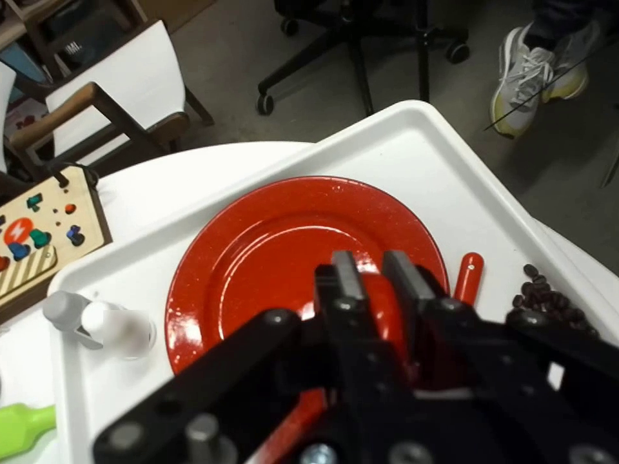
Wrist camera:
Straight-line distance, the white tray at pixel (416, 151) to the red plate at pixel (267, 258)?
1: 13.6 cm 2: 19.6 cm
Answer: 2
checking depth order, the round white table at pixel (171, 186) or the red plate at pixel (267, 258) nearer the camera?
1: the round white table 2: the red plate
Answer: 2
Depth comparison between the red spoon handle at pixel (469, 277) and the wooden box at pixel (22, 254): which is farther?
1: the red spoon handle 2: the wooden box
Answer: 2
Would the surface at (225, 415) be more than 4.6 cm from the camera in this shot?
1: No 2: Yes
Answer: 2
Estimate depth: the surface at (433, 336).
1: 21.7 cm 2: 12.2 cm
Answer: 2
